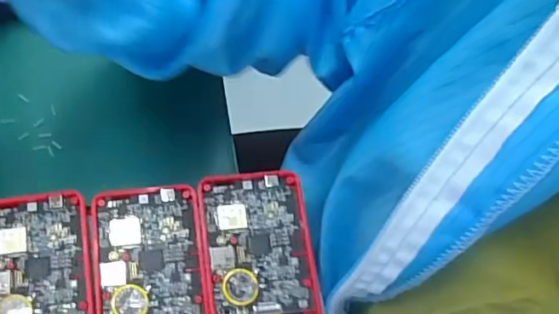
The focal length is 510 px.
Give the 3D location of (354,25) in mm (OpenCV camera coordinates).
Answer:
(37, -67, 279)

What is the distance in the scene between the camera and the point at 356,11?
0.28 metres

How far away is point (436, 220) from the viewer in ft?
0.71

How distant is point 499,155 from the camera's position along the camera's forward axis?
202mm

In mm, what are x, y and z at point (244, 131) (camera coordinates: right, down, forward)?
(-42, -28, 584)

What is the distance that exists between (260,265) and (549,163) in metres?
0.16

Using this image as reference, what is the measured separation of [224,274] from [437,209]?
12.5 centimetres

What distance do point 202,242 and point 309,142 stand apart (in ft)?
0.36

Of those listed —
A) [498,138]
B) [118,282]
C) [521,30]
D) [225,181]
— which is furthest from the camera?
[225,181]

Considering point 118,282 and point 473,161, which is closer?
point 473,161

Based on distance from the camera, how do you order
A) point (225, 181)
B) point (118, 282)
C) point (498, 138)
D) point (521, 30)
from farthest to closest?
point (225, 181), point (118, 282), point (521, 30), point (498, 138)

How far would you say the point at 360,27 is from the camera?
0.28 m

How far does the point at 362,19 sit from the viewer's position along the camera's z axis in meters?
0.28

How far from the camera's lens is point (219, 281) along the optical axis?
286 mm

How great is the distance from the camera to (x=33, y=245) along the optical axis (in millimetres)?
275

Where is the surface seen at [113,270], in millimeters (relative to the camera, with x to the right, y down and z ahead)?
(-93, 64, 275)

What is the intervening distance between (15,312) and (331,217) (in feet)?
0.60

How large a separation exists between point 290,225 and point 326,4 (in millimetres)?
139

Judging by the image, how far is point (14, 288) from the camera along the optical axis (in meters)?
0.26

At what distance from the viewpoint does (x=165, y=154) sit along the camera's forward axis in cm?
37.5

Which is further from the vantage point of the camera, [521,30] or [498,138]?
[521,30]

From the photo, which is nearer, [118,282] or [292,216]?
[118,282]

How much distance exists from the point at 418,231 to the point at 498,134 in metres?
0.05
